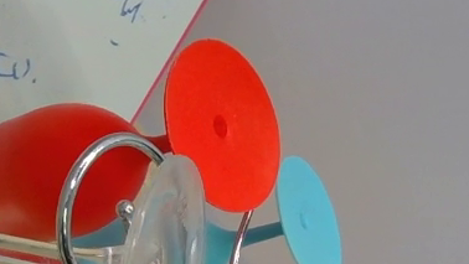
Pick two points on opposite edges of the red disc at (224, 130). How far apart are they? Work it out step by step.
Physical size ≈ 7.1 cm
Edges: (184, 49), (260, 202)
Size in the image = √((260 - 184)² + (202 - 49)²) = 171 px
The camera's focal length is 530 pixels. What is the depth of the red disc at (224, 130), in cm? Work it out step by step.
Distance from the camera = focal length · physical size / size in the image = 530 · 7.1 / 171 = 22.0 cm
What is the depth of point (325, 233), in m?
0.31
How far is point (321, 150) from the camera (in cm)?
70.9
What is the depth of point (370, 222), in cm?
78.1
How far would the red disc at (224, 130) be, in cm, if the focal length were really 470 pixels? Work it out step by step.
Distance from the camera = focal length · physical size / size in the image = 470 · 7.1 / 171 = 19.5 cm
